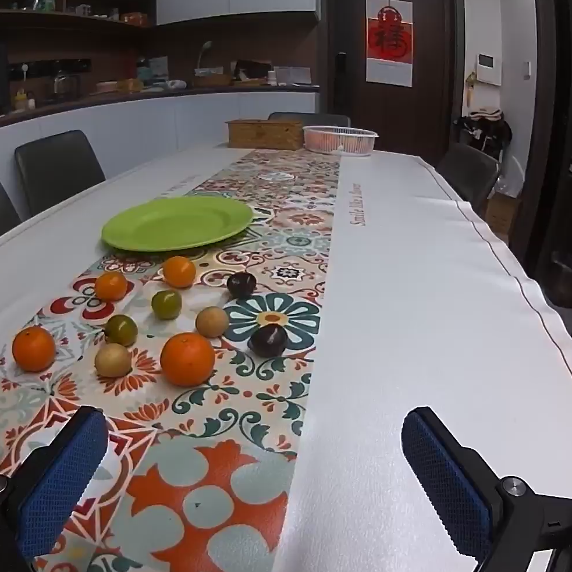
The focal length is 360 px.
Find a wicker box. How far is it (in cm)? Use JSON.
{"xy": [244, 133], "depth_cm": 115.3}
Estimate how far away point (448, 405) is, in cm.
23.1
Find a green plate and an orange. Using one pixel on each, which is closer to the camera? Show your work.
Green plate: pixel (160, 225), depth ~ 51.9 cm
Orange: pixel (186, 359), depth ~ 24.2 cm
Depths: 24.2 < 51.9
Closer to the camera: orange
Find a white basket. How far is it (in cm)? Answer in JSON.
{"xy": [344, 141], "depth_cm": 106.5}
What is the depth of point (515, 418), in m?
0.211
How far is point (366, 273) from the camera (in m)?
0.396
